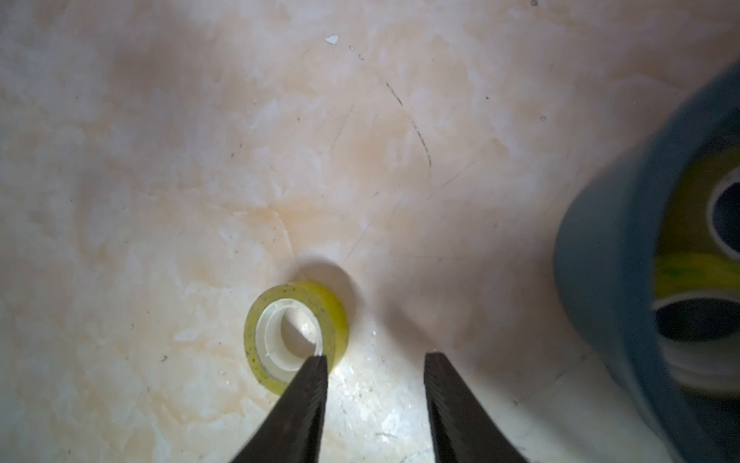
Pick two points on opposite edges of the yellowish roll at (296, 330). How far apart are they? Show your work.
Real size ≈ 5.1 cm
Opposite edges: (246, 355), (343, 308)
Size in pixels = √((343 - 246)² + (355 - 308)²) = 108 px
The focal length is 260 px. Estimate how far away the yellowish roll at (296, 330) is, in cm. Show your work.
Depth = focal length · real size / size in pixels = 260 · 5.1 / 108 = 12.3 cm
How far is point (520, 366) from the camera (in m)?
0.115
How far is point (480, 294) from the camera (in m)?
0.120
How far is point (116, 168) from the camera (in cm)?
17.5
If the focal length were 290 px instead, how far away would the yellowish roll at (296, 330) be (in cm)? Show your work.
Depth = focal length · real size / size in pixels = 290 · 5.1 / 108 = 13.7 cm
